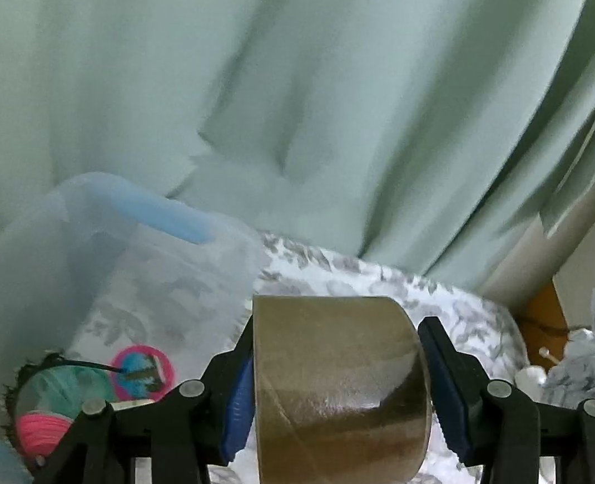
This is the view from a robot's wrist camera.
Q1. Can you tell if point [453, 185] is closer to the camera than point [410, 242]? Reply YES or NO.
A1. YES.

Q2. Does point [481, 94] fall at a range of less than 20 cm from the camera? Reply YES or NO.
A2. NO.

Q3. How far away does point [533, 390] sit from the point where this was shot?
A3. Somewhere near 35.7 cm.

